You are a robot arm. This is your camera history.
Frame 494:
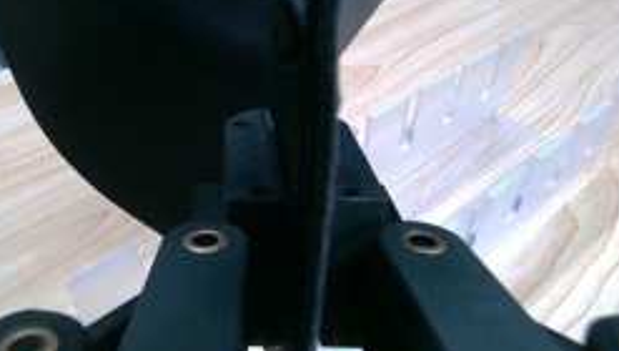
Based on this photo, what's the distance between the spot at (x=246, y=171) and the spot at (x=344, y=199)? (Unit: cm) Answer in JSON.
{"estimate_cm": 1.8}
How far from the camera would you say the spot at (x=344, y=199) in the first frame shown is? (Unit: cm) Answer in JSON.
{"estimate_cm": 8.2}
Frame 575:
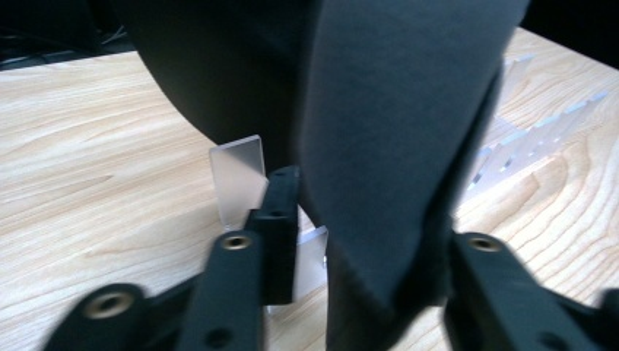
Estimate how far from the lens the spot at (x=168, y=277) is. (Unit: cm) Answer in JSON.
{"estimate_cm": 22.5}
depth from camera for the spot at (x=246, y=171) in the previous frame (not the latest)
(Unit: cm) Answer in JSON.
{"estimate_cm": 9.0}
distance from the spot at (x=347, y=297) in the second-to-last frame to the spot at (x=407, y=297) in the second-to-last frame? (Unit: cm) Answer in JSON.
{"estimate_cm": 1.8}
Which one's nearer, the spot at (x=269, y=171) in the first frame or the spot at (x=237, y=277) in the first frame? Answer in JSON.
{"estimate": "spot at (x=237, y=277) in the first frame"}
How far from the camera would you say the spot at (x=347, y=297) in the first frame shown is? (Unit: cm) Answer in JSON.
{"estimate_cm": 8.6}
